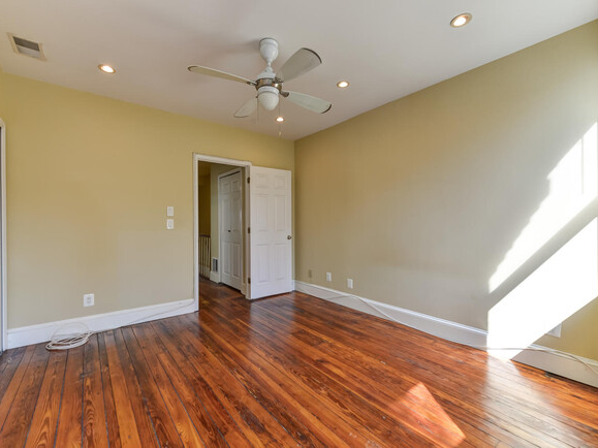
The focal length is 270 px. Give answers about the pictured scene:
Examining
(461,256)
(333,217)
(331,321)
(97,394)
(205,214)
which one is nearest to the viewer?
(97,394)

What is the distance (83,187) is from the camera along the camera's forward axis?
9.33 feet

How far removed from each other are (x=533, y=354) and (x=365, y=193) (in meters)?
2.25

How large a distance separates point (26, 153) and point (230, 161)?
2.18 m

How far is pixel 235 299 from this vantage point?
4128 millimetres

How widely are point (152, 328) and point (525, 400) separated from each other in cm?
337

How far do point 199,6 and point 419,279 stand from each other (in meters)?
3.12

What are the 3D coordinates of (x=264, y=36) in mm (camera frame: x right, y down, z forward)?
(-267, -1438, 2070)

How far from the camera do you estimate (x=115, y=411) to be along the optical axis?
1.68m

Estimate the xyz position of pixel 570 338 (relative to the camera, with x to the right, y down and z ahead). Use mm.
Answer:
(2049, 864, 2124)

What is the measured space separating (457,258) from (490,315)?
0.56 metres

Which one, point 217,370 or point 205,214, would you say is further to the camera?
point 205,214

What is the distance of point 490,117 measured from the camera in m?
2.51

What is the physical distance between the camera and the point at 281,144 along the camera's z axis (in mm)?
4574

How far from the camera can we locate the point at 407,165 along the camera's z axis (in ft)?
10.3

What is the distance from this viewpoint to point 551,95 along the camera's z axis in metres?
2.20

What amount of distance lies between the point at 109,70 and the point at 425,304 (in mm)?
3912

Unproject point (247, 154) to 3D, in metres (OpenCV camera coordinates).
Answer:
(-0.81, -1.07, 4.15)

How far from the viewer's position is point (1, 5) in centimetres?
171

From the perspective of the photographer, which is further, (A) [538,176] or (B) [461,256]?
(B) [461,256]

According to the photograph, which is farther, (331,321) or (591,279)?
(331,321)

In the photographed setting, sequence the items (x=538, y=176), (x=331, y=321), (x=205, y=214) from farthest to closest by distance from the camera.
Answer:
1. (x=205, y=214)
2. (x=331, y=321)
3. (x=538, y=176)

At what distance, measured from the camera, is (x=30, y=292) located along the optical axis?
2.57 m
